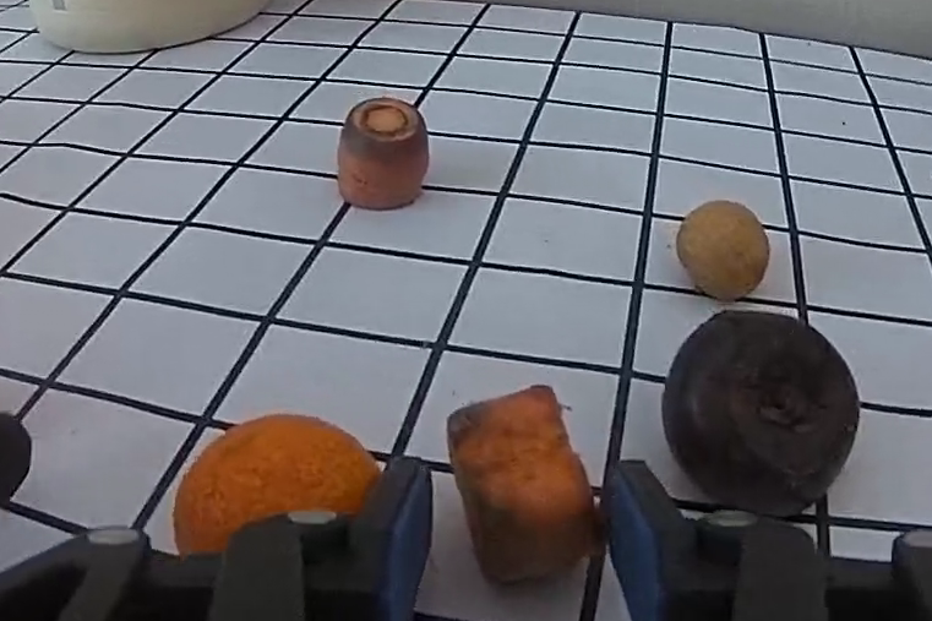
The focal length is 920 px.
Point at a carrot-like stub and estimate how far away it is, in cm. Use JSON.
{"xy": [522, 479], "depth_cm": 15.4}
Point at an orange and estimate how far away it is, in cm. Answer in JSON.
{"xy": [263, 468], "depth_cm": 14.9}
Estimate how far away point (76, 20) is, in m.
0.383
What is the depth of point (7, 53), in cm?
40.5
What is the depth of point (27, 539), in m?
0.168
